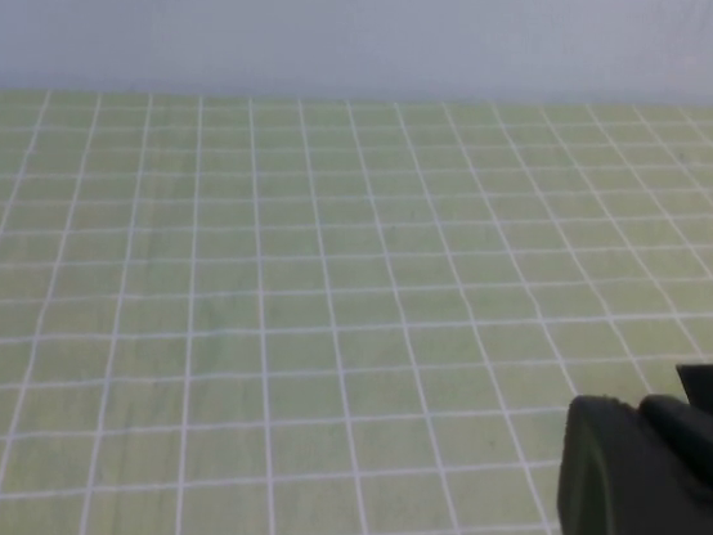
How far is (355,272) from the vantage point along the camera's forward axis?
0.568m

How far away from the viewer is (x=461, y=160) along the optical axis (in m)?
0.701

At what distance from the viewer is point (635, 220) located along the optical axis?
639 millimetres

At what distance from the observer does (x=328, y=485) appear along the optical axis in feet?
1.386

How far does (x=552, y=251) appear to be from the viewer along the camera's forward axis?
0.601 meters

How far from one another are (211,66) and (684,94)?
18.75 inches

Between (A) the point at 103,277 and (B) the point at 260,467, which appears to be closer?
(B) the point at 260,467

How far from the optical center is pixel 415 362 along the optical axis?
499 millimetres

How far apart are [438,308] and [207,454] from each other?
193mm

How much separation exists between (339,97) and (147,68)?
0.189 metres

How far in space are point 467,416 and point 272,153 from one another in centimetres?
32.6

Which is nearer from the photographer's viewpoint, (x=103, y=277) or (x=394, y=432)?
(x=394, y=432)

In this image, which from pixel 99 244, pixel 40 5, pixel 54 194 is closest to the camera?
pixel 99 244

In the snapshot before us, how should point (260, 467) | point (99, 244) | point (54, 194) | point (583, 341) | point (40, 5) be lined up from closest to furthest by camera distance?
point (260, 467), point (583, 341), point (99, 244), point (54, 194), point (40, 5)

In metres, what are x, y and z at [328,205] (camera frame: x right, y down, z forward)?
(-0.023, -0.051, 0.633)

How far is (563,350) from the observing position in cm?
51.7

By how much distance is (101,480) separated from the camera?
0.416 metres

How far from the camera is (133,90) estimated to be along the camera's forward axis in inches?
30.26

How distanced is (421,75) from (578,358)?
0.374m

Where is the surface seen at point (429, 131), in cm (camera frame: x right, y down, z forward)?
(6.8, -12.7, 73.8)

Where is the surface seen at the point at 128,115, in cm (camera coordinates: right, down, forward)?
(-21.4, -14.3, 73.2)

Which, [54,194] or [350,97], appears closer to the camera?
[54,194]

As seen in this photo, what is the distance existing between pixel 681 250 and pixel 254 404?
356 millimetres
